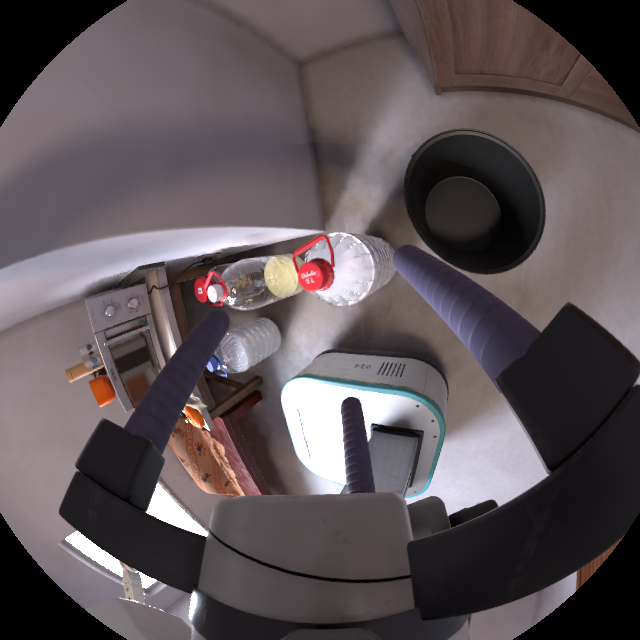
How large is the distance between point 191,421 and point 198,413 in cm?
6.3

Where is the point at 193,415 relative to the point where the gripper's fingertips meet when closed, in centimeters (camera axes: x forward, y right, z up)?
(60.7, -51.0, -37.5)

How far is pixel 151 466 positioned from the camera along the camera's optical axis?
47 millimetres

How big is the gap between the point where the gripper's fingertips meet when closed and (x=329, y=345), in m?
0.71

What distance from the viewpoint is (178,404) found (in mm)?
71

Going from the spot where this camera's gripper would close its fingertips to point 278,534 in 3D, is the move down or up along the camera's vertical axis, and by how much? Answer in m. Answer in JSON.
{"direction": "down", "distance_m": 0.028}

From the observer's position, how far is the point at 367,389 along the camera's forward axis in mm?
508

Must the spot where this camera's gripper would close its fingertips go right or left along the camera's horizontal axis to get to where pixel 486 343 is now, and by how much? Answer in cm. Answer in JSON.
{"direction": "right", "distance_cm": 3.6}

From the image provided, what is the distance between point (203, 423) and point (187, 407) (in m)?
0.09

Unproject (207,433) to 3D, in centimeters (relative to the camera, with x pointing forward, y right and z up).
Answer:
(108.1, -65.4, -66.0)

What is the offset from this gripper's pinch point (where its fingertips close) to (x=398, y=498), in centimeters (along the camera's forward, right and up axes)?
(-10.9, 1.3, -2.6)

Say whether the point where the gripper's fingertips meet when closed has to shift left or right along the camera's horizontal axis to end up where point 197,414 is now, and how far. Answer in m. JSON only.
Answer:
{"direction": "left", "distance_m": 0.493}

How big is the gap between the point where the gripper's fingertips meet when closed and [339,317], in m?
0.65

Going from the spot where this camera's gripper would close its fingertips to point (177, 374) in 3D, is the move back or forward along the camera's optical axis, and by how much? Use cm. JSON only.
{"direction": "back", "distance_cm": 6.4}

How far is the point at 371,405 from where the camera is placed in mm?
515

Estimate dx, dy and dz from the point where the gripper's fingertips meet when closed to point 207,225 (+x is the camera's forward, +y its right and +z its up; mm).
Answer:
(197, -201, 175)

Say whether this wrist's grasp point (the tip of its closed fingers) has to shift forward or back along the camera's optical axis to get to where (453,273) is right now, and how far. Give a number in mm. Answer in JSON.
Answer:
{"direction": "back", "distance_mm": 76}

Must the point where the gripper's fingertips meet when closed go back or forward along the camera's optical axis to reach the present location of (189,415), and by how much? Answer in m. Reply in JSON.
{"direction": "forward", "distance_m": 0.614}

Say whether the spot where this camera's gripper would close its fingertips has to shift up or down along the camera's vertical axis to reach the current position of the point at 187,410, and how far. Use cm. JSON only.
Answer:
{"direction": "down", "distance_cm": 36.1}

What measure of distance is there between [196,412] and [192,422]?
0.221 ft
